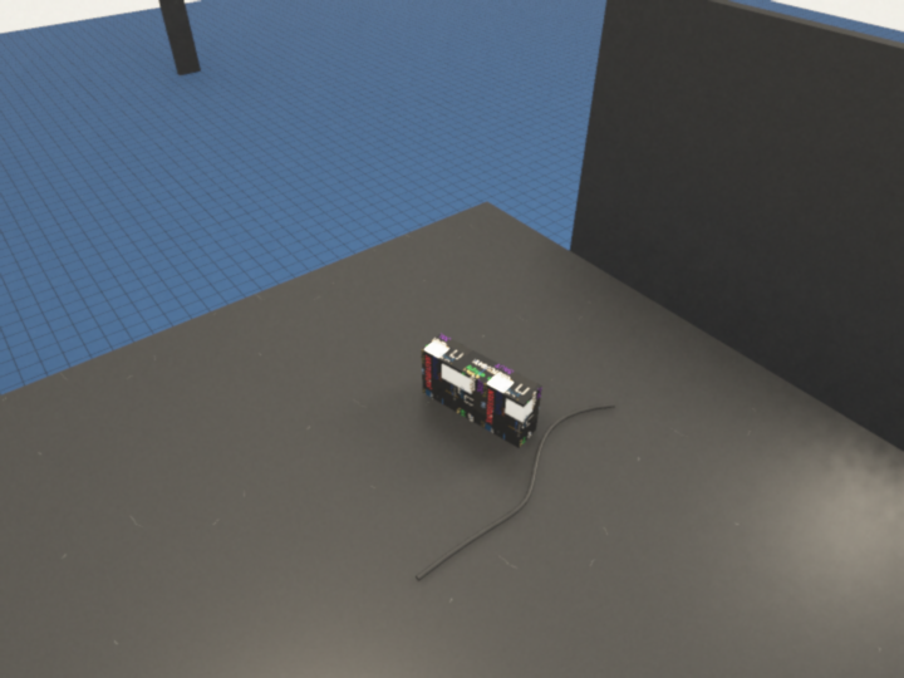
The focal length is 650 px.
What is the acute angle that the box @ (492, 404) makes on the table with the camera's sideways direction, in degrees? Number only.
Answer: 38
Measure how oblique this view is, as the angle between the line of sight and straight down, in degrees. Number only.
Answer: 49
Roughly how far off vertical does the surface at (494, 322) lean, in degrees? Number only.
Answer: 90
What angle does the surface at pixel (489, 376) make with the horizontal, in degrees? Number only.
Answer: 1
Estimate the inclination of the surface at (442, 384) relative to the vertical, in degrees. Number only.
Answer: 0
